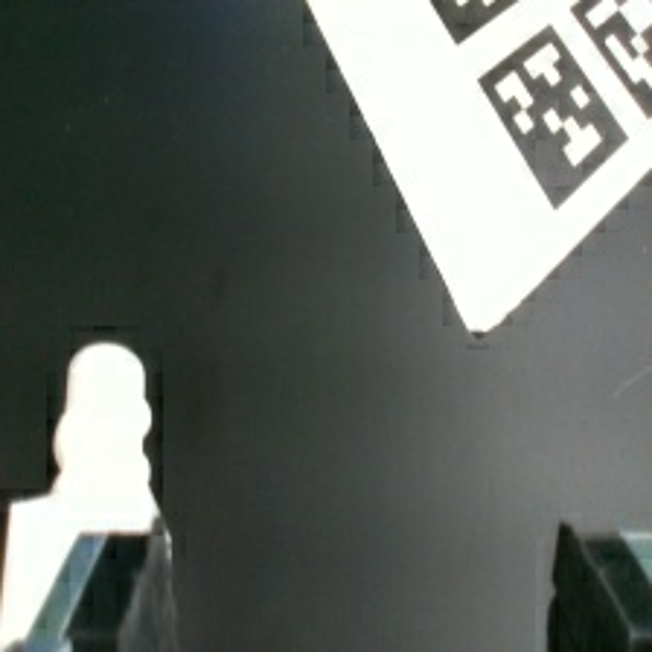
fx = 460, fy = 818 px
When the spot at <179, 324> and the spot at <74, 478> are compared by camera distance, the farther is the spot at <179, 324>.
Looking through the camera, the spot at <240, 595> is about 0.14 metres away.
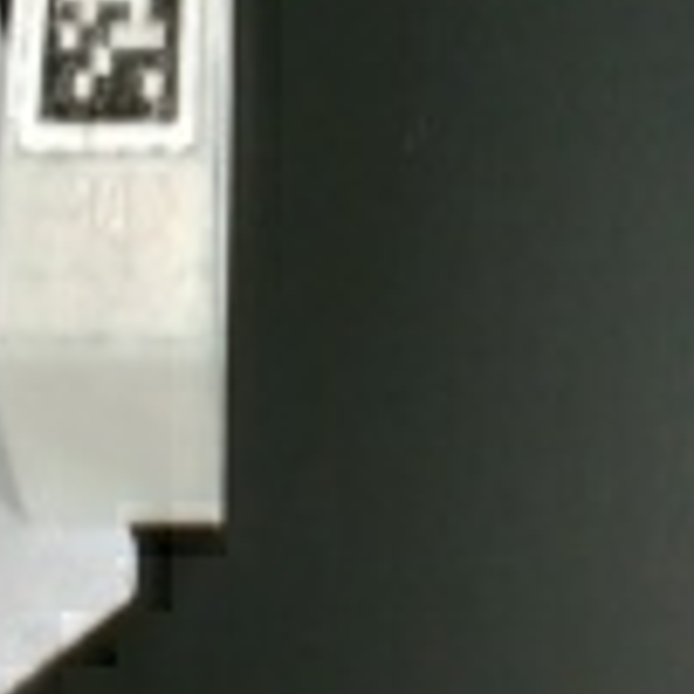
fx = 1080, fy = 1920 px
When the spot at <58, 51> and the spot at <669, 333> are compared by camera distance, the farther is the spot at <669, 333>.
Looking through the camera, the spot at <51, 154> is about 0.14 metres away.
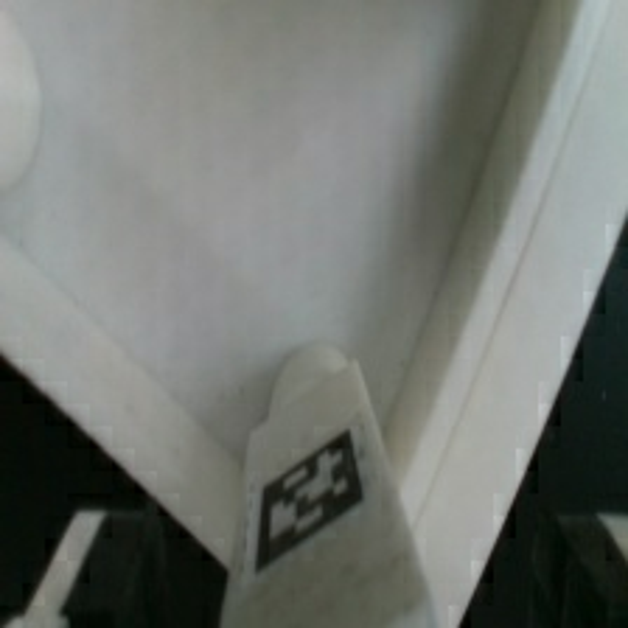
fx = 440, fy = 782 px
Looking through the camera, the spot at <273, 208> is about 0.14 metres away.
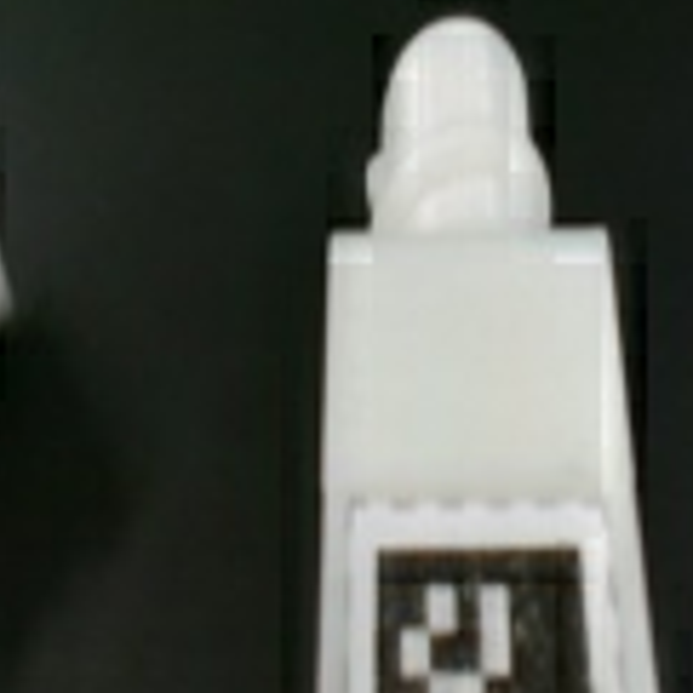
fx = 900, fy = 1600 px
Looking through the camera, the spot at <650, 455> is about 0.13 metres away.
